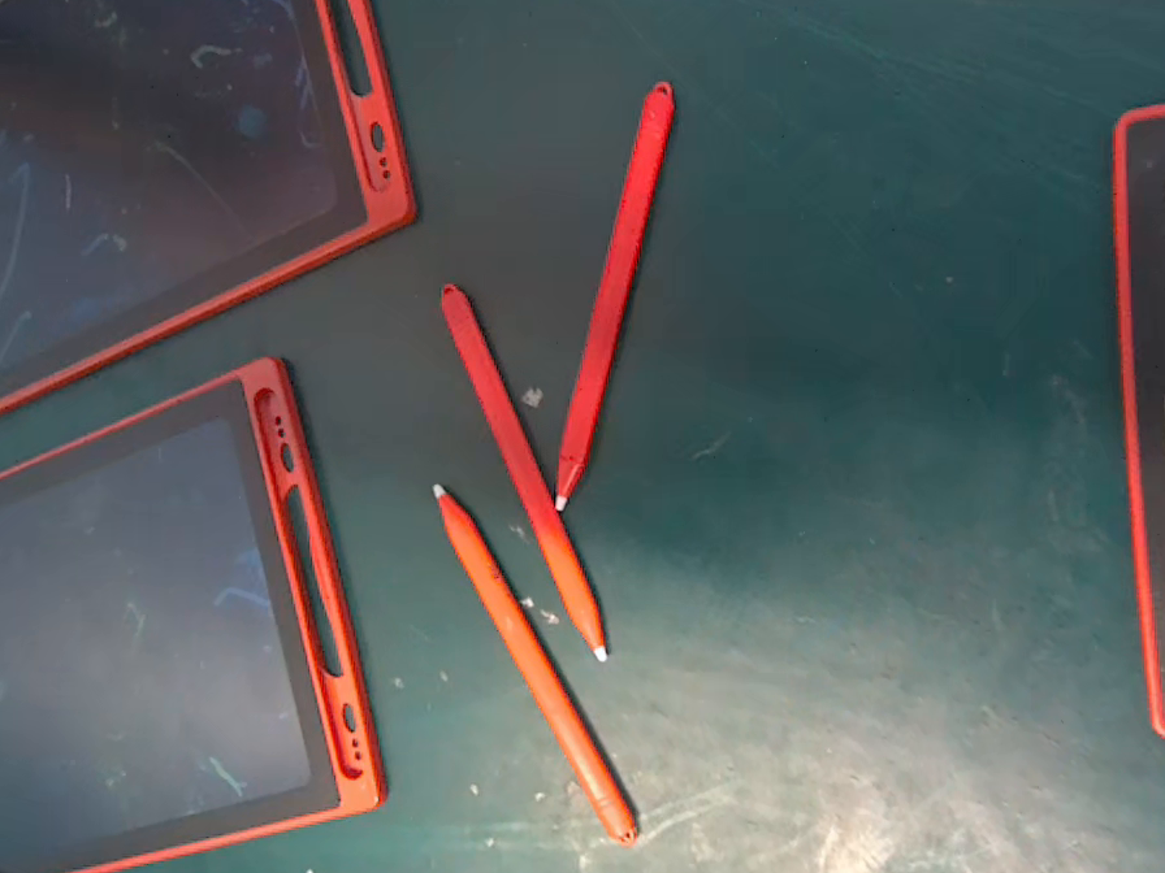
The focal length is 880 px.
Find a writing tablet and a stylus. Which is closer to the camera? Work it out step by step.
Writing tablet: at (111, 646), depth ≈ 31.4 cm
Stylus: at (657, 104), depth ≈ 25.1 cm
Compare the depths: 25.1 < 31.4
Closer: stylus
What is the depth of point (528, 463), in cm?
26.5
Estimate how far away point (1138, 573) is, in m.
0.221
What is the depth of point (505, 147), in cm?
26.7
